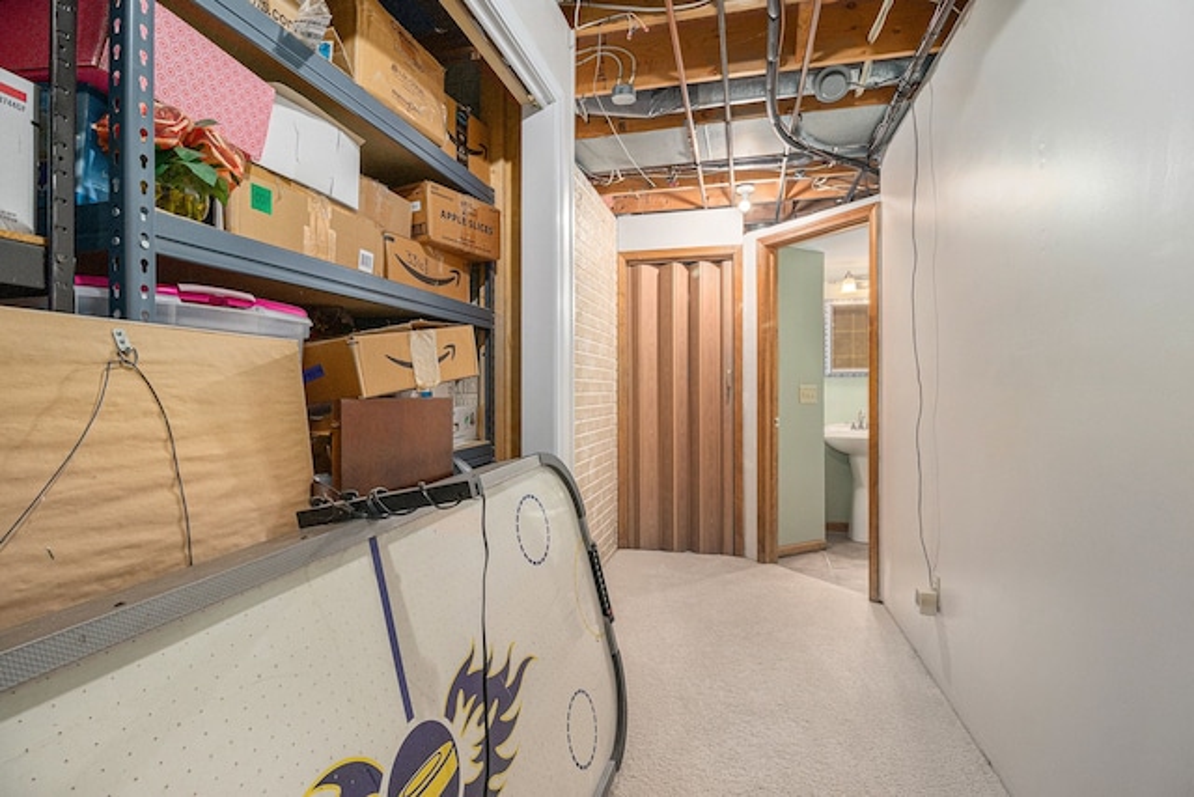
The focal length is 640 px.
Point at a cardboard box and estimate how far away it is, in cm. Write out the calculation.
Location: (387, 361)
Edges: (305, 374), (476, 348)
Span in the image = √((476 - 305)² + (374 - 348)²) = 173 px
Physical span ≈ 45.1 cm
Distance from the camera = focal length · physical span / span in the image = 640 · 45.1 / 173 = 166.8 cm
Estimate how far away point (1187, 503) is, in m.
1.344
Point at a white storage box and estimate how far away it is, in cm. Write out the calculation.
Location: (204, 308)
Edges: (75, 292), (310, 323)
Span in the image = √((310 - 75)² + (323 - 292)²) = 237 px
Physical span ≈ 52.0 cm
Distance from the camera = focal length · physical span / span in the image = 640 · 52.0 / 237 = 140.4 cm
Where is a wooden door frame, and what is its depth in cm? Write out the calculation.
Location: (771, 379)
Edges: (771, 562), (812, 223)
Span in the image = √((812 - 771)² + (562 - 223)²) = 341 px
Physical span ≈ 199.9 cm
Distance from the camera = focal length · physical span / span in the image = 640 · 199.9 / 341 = 375.2 cm
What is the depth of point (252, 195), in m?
1.436
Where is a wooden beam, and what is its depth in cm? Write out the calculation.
Location: (719, 116)
Edges: (577, 131), (894, 94)
Span in the image = √((894 - 577)² + (131 - 94)²) = 319 px
Physical span ≈ 154.4 cm
Distance from the camera = focal length · physical span / span in the image = 640 · 154.4 / 319 = 309.8 cm
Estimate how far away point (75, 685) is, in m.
0.963
